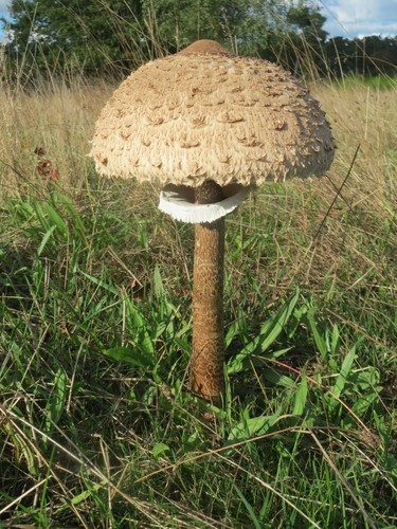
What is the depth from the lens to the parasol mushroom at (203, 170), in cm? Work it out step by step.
Edges: (324, 113), (192, 388)
Actual span across the view ≈ 14.9 cm
Span in pixels = sqrt((324 - 192)^2 + (388 - 113)^2) = 305 px
Focal length ≈ 510 px
Distance from the camera = focal length * actual span / span in pixels = 510 * 14.9 / 305 = 24.9 cm
